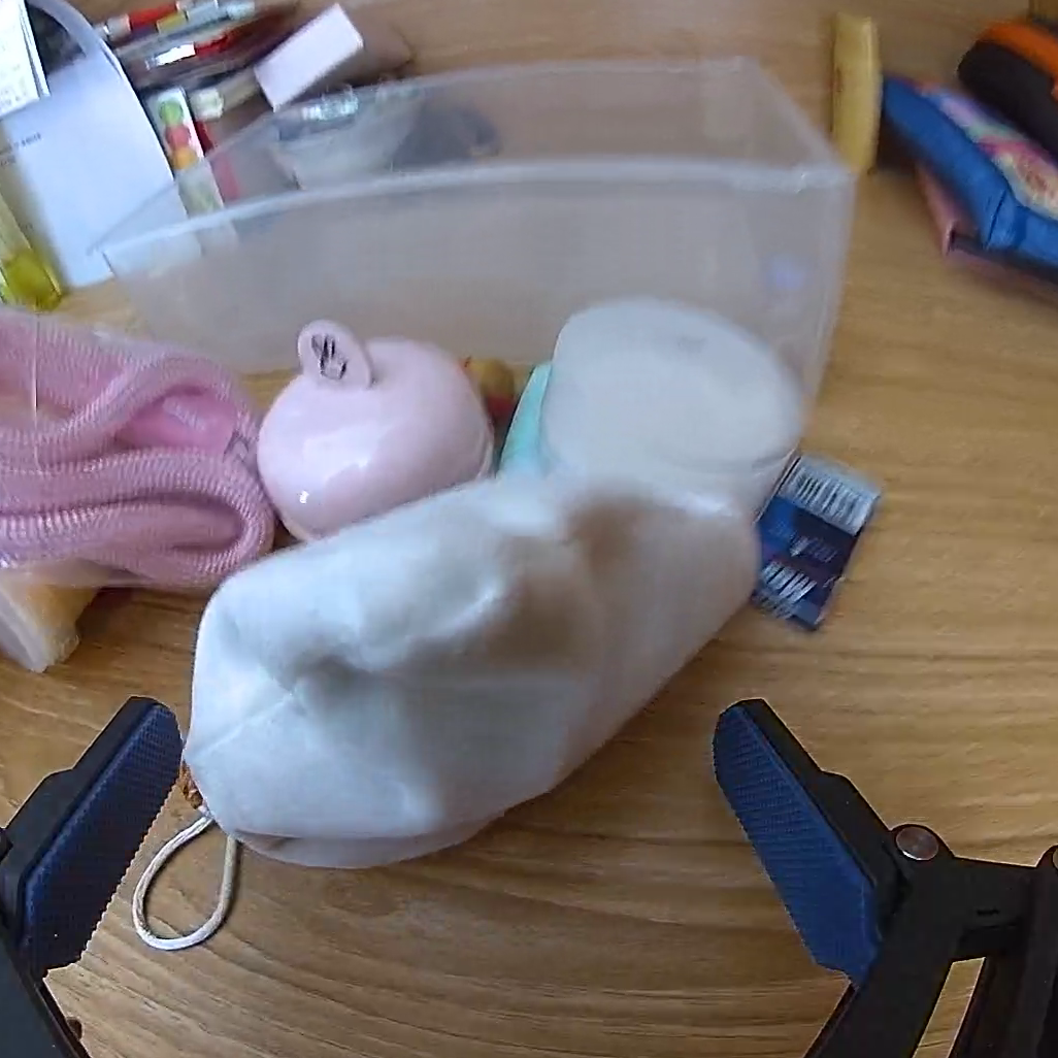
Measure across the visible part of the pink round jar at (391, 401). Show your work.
True size ≈ 5.7 cm
Endpoints: (256, 454), (467, 372)
Size in the image = √((467 - 256)² + (454 - 372)²) = 226 px
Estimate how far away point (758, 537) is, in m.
0.141
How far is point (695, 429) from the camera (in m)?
0.134
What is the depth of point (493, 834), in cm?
11.9
